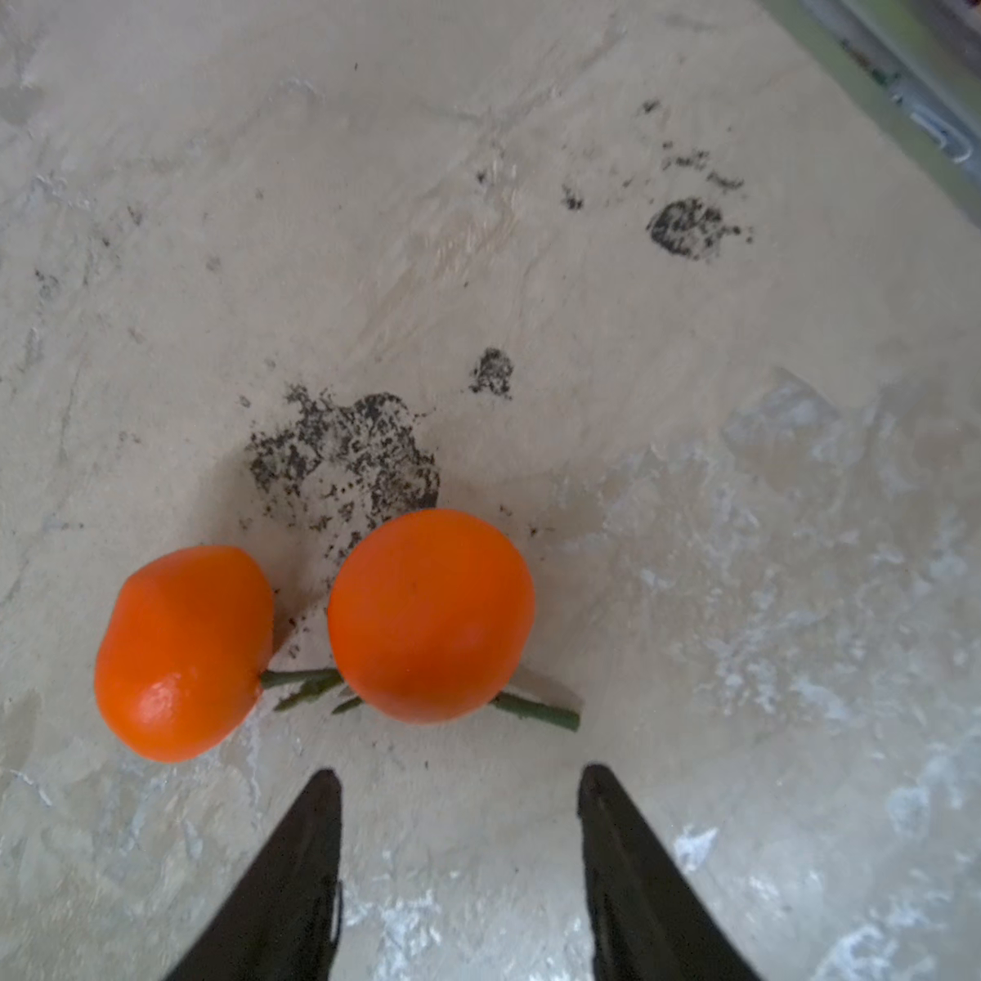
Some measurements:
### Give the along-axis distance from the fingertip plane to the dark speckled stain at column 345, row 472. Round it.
3 inches in the pointing direction.

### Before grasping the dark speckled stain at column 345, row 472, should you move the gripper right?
no

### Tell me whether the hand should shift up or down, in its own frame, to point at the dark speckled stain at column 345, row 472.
Move the gripper up.

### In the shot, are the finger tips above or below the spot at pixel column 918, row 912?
In the shot, the finger tips are above the spot at pixel column 918, row 912.

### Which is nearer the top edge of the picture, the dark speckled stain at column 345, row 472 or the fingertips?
The dark speckled stain at column 345, row 472 is nearer the top of the picture than the fingertips.

